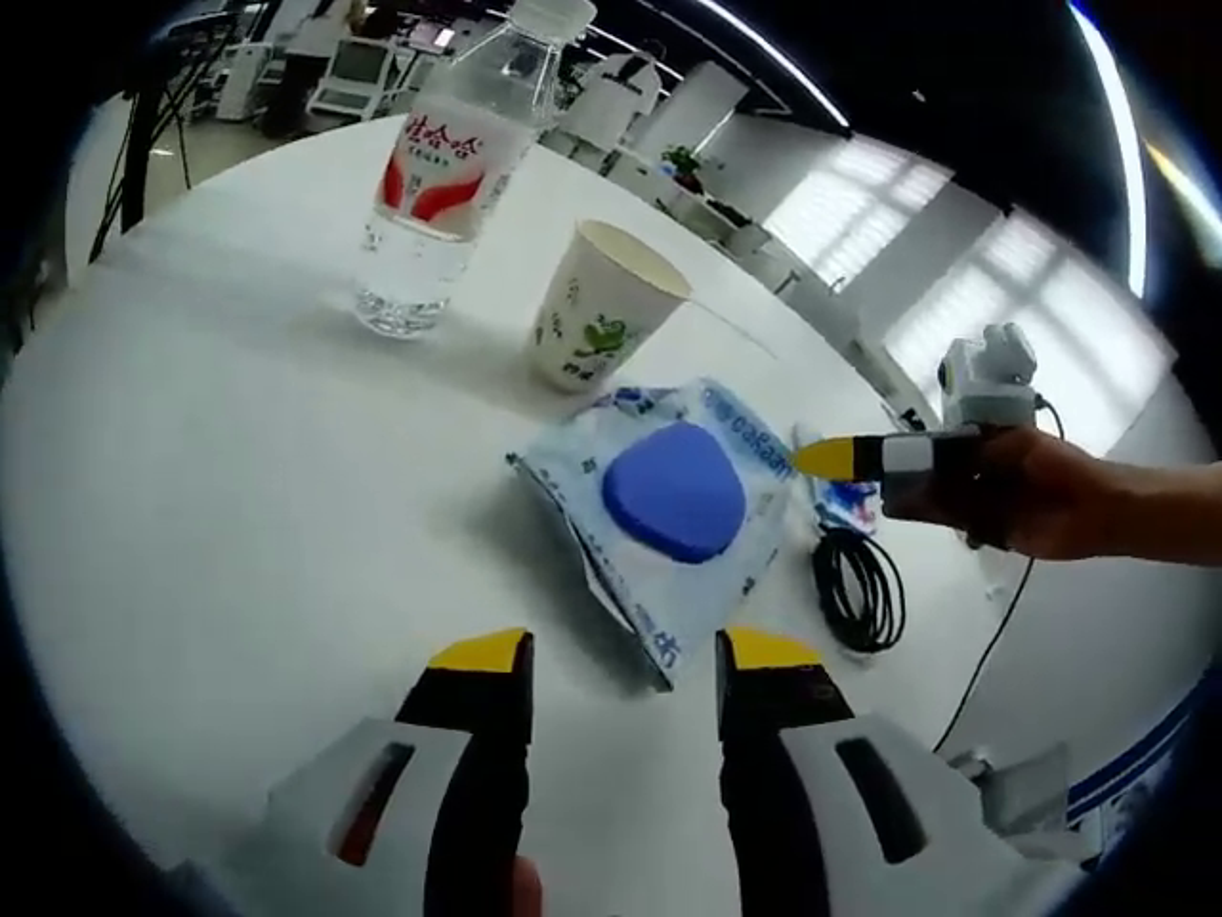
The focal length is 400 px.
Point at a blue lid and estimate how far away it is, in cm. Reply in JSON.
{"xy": [673, 488], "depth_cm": 21.1}
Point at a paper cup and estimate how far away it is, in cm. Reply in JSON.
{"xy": [613, 291], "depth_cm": 17.4}
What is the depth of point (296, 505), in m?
0.103
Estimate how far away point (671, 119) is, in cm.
421.6
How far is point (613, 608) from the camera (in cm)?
13.7
